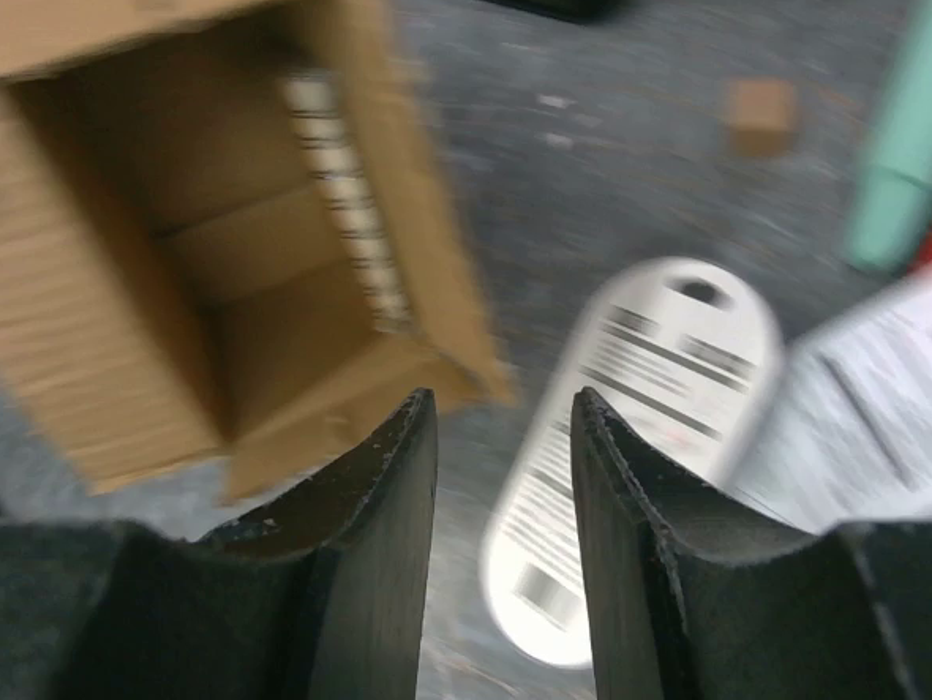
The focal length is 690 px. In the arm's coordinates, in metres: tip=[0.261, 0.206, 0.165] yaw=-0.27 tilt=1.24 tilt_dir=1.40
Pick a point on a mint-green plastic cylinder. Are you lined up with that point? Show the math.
Mint-green plastic cylinder: at (907, 122)
Where the gripper would land, going straight down: (608, 481)
Gap right in the image: about 0.133 m
Gap up in the image: about 0.135 m
Image right, in the arm's axes = (cos(yaw), sin(yaw)) = (cos(-0.27), sin(-0.27)) = (0.964, -0.267)
Image up, in the arm's axes = (-sin(yaw), cos(yaw)) = (0.267, 0.964)
Move = gap right * image right + gap up * image up = 0.133 * (0.964, -0.267) + 0.135 * (0.267, 0.964) = (0.164, 0.095) m
Target = tip + move = (0.261, 0.206) + (0.164, 0.095) = (0.425, 0.301) m
Length of the move = sqrt(0.164^2 + 0.095^2) = 0.190 m
Lined up (within 0.02 m)? 0.190 >= 0.02, so no
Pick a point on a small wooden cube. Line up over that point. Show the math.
Small wooden cube: at (763, 100)
Where the gripper would land, going straight down: (608, 481)
Gap right in the image: about 0.080 m
Gap up in the image: about 0.159 m
Image right, in the arm's axes = (cos(yaw), sin(yaw)) = (cos(-0.27), sin(-0.27)) = (0.964, -0.267)
Image up, in the arm's axes = (-sin(yaw), cos(yaw)) = (0.267, 0.964)
Move = gap right * image right + gap up * image up = 0.080 * (0.964, -0.267) + 0.159 * (0.267, 0.964) = (0.120, 0.132) m
Target = tip + move = (0.261, 0.206) + (0.120, 0.132) = (0.381, 0.338) m
Length of the move = sqrt(0.120^2 + 0.132^2) = 0.178 m
Lined up to begin with (within 0.02 m)? 0.178 >= 0.02, so no
